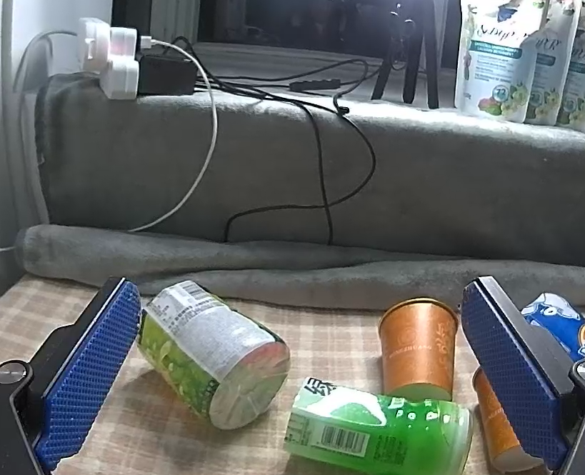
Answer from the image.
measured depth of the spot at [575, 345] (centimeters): 32.5
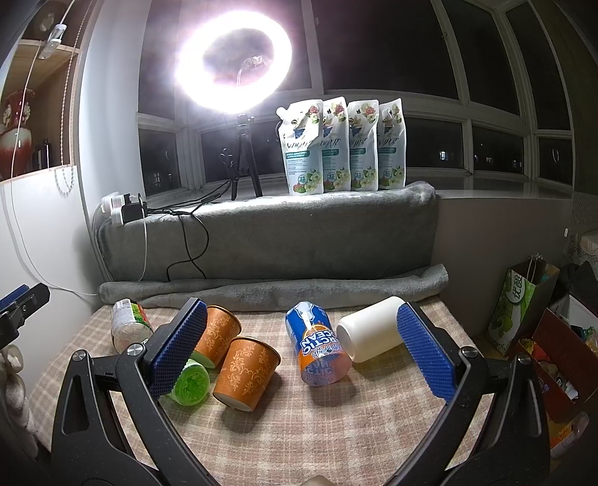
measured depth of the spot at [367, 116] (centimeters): 47.1
